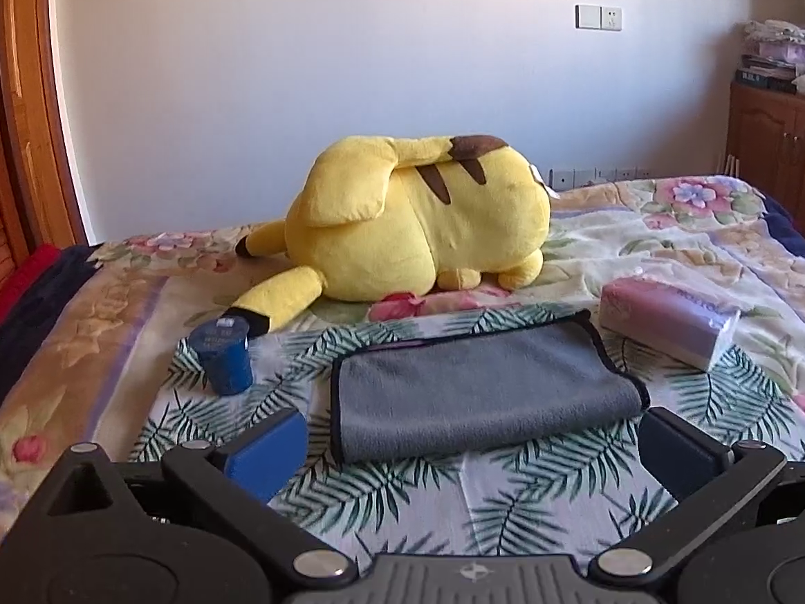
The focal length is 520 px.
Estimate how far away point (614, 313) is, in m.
0.60
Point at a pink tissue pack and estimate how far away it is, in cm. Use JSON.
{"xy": [669, 322], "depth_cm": 55.4}
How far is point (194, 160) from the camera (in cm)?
155.4
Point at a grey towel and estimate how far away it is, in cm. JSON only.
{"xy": [478, 389], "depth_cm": 50.9}
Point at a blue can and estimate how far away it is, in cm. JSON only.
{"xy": [223, 353], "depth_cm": 47.7}
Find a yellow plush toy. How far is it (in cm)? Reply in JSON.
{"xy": [413, 236], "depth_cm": 70.5}
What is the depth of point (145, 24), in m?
1.28
